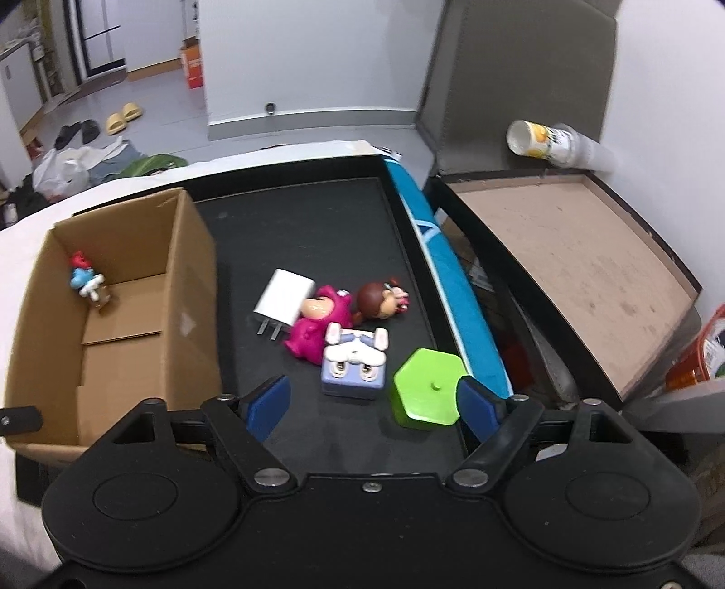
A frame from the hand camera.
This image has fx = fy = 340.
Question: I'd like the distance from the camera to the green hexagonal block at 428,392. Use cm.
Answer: Around 22.2 cm

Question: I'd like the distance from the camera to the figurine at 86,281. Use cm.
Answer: Around 23.1 cm

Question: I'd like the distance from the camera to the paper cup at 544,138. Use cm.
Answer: Around 46.7 cm

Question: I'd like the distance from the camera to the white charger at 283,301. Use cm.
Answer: Around 27.8 cm

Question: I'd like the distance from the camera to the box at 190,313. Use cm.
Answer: Around 20.5 cm

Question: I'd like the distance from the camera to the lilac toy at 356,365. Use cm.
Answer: Around 23.7 cm

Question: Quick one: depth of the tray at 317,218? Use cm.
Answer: Around 35.5 cm

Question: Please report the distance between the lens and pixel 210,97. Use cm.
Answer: Around 107.2 cm

